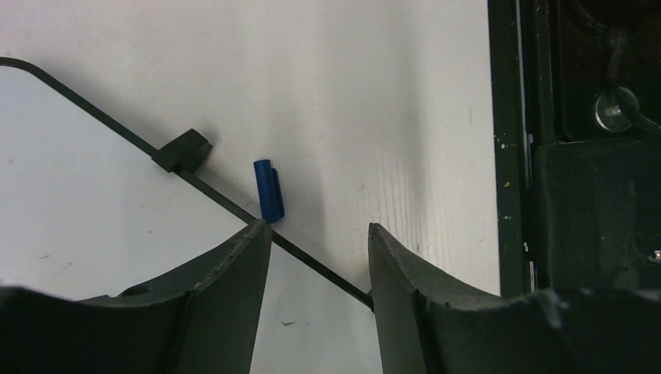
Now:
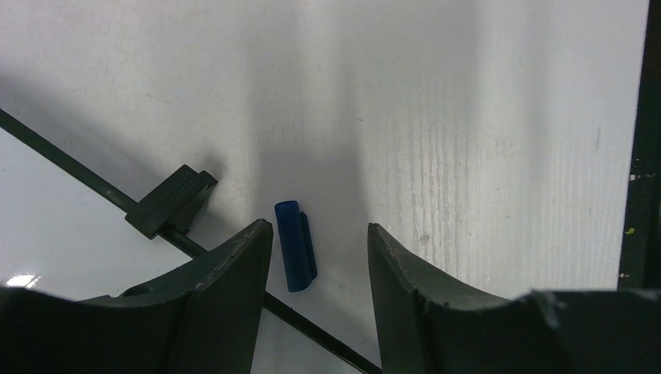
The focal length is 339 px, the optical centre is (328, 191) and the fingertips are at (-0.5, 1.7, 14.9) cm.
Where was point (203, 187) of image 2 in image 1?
[202, 144]
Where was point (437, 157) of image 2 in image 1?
[367, 127]
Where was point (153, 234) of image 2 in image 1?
[170, 170]
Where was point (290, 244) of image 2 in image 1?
[264, 190]
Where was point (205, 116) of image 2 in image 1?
[204, 102]
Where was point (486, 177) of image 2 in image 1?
[400, 141]
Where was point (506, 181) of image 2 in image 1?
[414, 144]
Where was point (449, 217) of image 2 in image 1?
[377, 170]
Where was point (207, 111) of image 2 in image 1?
[206, 97]
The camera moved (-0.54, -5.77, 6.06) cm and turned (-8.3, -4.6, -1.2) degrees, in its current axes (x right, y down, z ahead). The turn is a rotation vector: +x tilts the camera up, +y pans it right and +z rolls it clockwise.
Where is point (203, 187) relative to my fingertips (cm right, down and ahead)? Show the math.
Match in image 1: (202, 144)
Lens distortion: small
With the camera's turn undone = (202, 144) rotated by (8.3, 4.6, 1.2) degrees = (230, 92)
Parallax in y = 92 − 187 = -95 px
Pixels from centre = 92 − 191 = -99 px
Depth = (focal length × move down − pixels from centre × move ahead) / parallax = (339 × (-5.77) − (-99) × 6.06) / (-95) = (-1956.03 − (-599.94)) / (-95) = -1356.09 / (-95) = 14.3 cm
Right of the camera = (x − centre x) × depth / focal length = (203 − 328) × 14.3 / 339 = -5.3 cm
Down from the camera = (y − centre y) × depth / focal length = (187 − 191) × 14.3 / 339 = -0.2 cm
From the fingertips = (right, down, depth) − fingertips = (-5.3, -0.2, 14.3) − (-0.5, 1.7, 14.9) = (-4.8, -1.9, -0.6) cm
Between the fingers? maybe
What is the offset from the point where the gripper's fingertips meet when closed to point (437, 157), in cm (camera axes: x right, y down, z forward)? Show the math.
Match in image 1: (367, 127)
Lens distortion: small
With the camera's turn undone = (367, 127) rotated by (8.3, 4.6, 1.2) degrees = (399, 74)
Parallax in y = 74 − 157 = -83 px
Pixels from centre = 74 − 191 = -117 px
Depth = (focal length × move down − pixels from centre × move ahead) / parallax = (339 × (-5.77) − (-117) × 6.06) / (-83) = (-1956.03 − (-709.02)) / (-83) = -1247.01 / (-83) = 15.0 cm
Right of the camera = (x − centre x) × depth / focal length = (437 − 328) × 15.0 / 339 = 4.8 cm
Down from the camera = (y − centre y) × depth / focal length = (157 − 191) × 15.0 / 339 = -1.5 cm
From the fingertips = (right, down, depth) − fingertips = (4.8, -1.5, 15.0) − (-0.5, 1.7, 14.9) = (5.3, -3.2, 0.1) cm
Between the fingers? no
